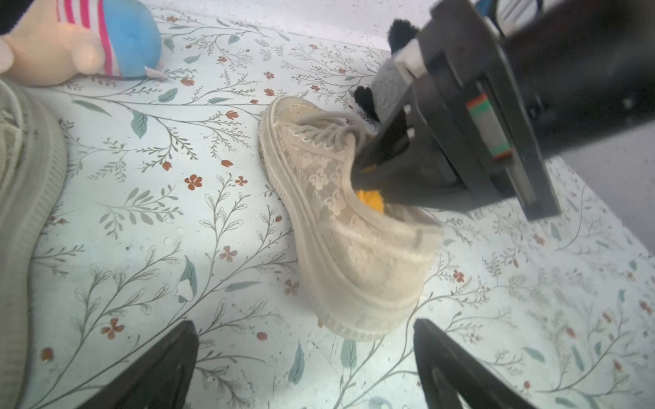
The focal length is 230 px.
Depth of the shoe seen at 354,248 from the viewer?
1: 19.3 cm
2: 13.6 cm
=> 2
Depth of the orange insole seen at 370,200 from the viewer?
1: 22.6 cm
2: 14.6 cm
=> 2
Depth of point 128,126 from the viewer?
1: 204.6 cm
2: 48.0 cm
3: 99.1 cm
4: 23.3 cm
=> 4
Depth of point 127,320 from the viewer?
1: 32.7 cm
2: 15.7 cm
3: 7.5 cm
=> 2
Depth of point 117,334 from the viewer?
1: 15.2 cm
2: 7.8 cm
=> 1
